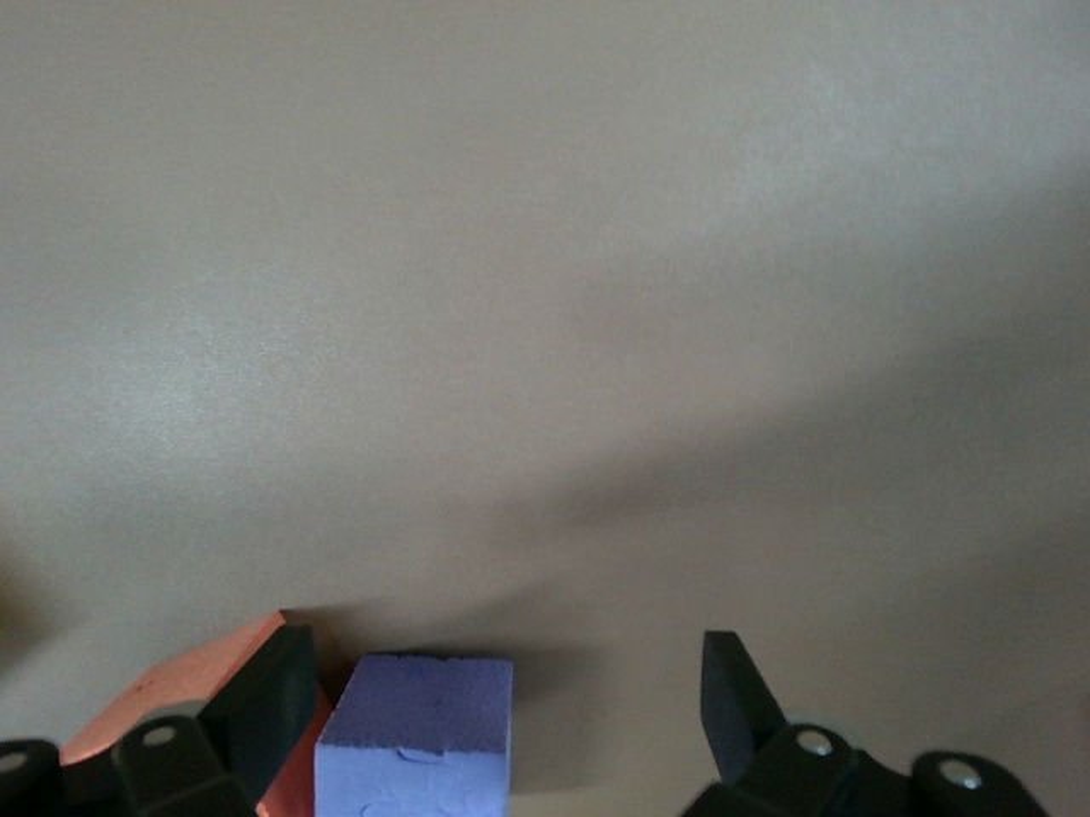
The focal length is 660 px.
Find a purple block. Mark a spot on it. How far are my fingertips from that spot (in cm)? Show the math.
Where the fingertips would meet: pixel (508, 665), depth ≈ 16.4 cm
Purple block: pixel (418, 734), depth ≈ 20.6 cm
Forward = object depth - fingertip depth = 20.6 - 16.4 = 4.2 cm
Right of the fingertips ≈ -3.1 cm
Down from the fingertips ≈ 3.8 cm
Total distance = sqrt(forward^2 + right^2 + down^2) = sqrt(4.2^2 + (-3.1)^2 + 3.8^2) = 6.5 cm
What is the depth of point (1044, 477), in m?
0.25
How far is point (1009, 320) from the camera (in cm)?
24.2
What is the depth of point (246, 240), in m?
0.23
